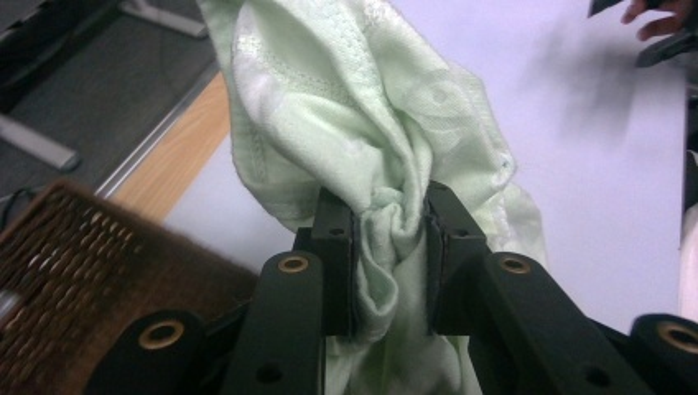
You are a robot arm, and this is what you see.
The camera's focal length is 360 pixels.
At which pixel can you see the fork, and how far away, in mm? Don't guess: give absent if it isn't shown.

absent

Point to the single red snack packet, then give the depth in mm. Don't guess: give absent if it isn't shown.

absent

Point to the cloth. Don't guess: give absent if it isn't shown.

(362,124)

